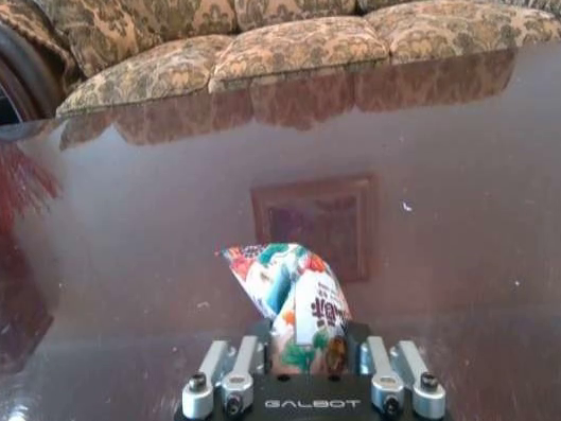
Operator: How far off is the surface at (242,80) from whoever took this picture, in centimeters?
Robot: 104 centimeters
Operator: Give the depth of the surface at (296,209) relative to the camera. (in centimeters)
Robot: 38 centimeters
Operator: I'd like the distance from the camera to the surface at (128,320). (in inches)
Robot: 12 inches
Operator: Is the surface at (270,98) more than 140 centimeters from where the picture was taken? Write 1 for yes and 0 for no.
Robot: 0
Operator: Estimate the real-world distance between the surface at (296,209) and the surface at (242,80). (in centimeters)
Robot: 73 centimeters
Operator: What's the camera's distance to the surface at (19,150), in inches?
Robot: 26 inches
